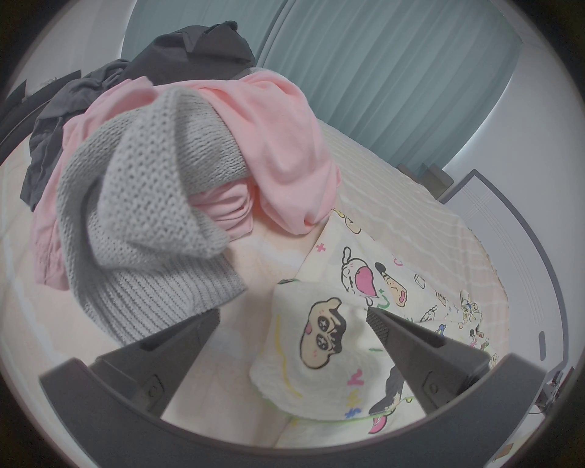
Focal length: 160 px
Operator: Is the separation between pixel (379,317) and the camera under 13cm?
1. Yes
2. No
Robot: 1. Yes
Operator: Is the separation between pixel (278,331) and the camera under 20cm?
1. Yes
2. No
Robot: 1. Yes
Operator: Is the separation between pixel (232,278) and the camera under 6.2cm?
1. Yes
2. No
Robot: 2. No
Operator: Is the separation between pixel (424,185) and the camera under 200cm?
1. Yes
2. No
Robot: 1. Yes
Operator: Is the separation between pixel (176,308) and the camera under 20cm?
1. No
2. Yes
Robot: 2. Yes
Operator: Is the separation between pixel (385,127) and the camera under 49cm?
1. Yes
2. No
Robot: 2. No
